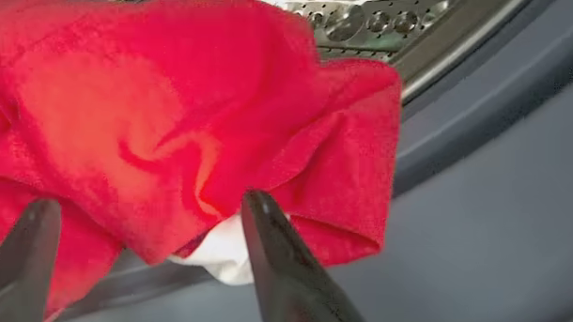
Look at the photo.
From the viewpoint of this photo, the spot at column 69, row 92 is twelve centimetres away.
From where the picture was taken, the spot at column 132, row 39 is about twelve centimetres away.
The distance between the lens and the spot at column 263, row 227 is nine centimetres.
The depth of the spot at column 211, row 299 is fifteen centimetres.
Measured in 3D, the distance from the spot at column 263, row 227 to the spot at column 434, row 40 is ten centimetres.
